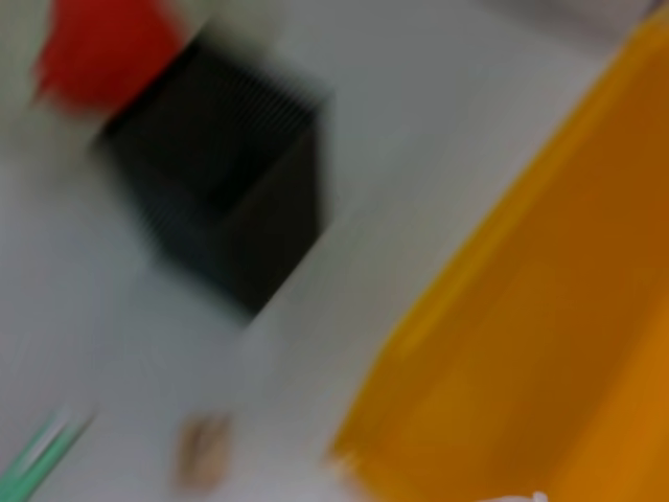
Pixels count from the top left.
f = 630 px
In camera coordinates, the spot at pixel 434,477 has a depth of 31.6 cm.
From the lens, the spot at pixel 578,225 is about 37.5 cm away.
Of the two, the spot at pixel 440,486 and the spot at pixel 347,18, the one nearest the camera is the spot at pixel 440,486.
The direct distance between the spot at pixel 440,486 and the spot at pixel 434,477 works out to 0.5 cm.
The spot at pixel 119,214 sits 38.5 cm from the camera.
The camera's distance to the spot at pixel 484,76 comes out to 42.9 cm.
